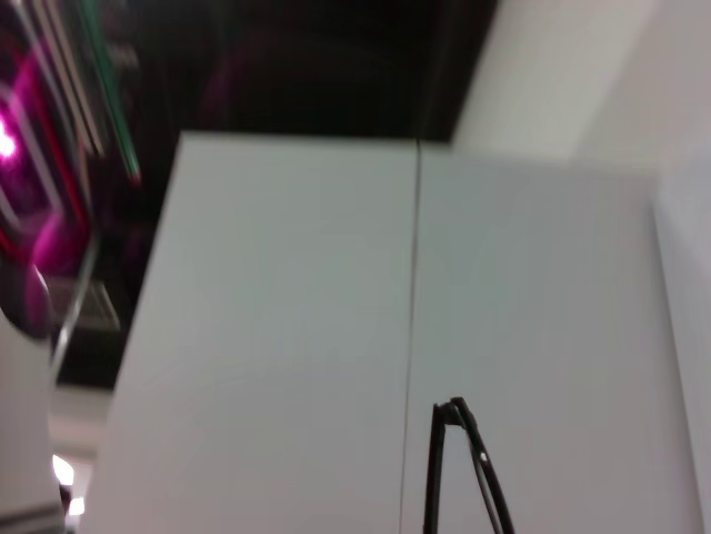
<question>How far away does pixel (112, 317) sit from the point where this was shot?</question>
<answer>4389 millimetres</answer>
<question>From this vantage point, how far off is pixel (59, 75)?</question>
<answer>3259 millimetres</answer>
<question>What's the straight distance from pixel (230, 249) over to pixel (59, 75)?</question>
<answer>2718 millimetres</answer>
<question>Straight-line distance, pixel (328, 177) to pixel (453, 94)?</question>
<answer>1503 millimetres</answer>
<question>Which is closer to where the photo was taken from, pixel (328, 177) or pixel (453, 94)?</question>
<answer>Pixel (328, 177)</answer>
